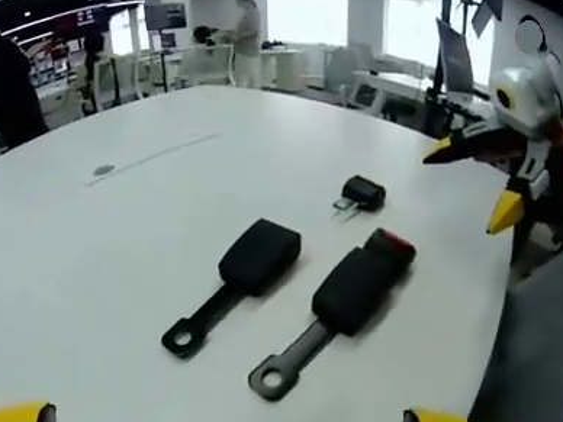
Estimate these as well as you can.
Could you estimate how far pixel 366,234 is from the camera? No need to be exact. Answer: about 35 cm
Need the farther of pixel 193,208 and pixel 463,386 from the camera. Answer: pixel 193,208
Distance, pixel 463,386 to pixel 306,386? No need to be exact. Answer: about 14 cm
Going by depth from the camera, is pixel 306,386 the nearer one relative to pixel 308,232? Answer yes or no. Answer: yes
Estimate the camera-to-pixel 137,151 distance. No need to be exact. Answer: about 54 cm
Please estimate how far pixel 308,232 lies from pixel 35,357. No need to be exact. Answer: about 31 cm
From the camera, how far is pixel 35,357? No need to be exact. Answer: about 18 cm
